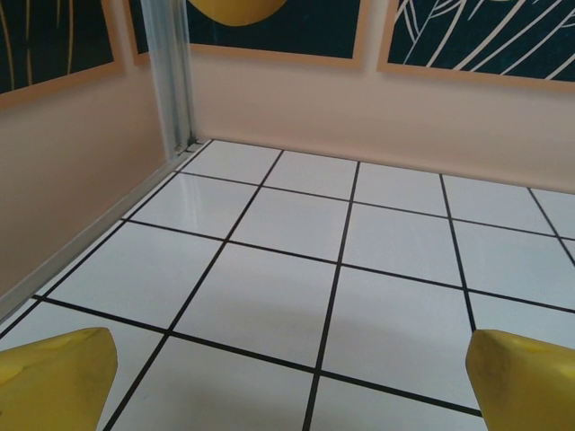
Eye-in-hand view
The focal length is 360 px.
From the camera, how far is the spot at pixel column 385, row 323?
24.6 cm
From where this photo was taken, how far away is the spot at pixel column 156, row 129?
48.6 cm
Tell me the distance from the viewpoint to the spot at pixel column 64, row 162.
34.2 cm
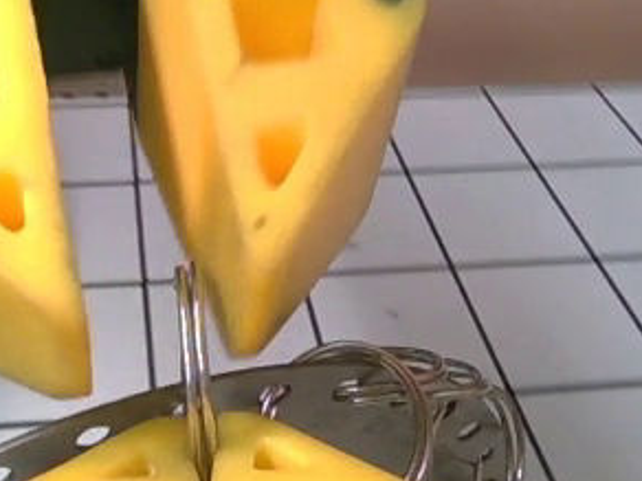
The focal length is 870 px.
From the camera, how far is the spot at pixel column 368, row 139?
8.9 cm
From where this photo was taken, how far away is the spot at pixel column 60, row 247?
7.4 cm
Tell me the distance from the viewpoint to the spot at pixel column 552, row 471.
48.7 cm
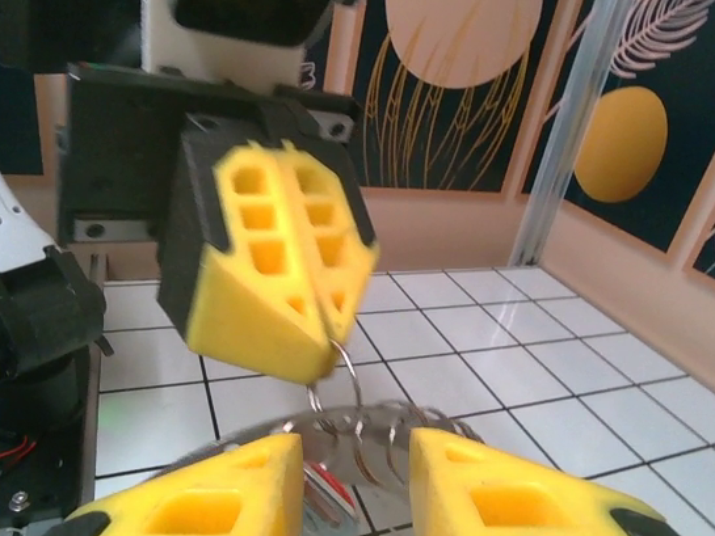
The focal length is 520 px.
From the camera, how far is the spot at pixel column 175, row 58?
14.9 cm
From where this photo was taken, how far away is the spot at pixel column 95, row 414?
45.2 cm
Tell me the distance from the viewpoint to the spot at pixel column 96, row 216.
16.0 cm
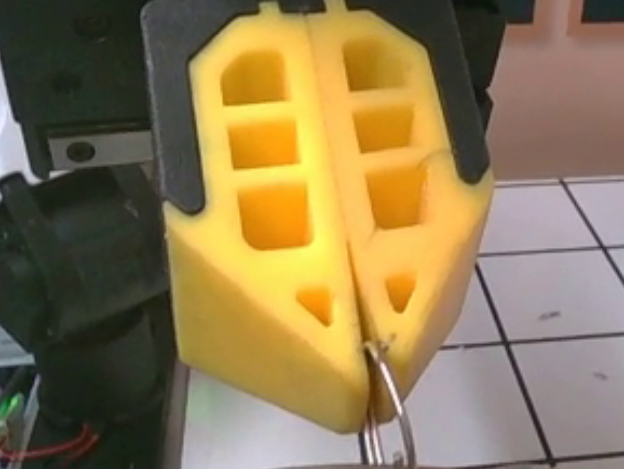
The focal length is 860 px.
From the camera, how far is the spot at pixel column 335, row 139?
13.0 cm
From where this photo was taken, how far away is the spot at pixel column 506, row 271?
60.4 cm
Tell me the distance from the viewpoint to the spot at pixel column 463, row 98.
13.7 cm
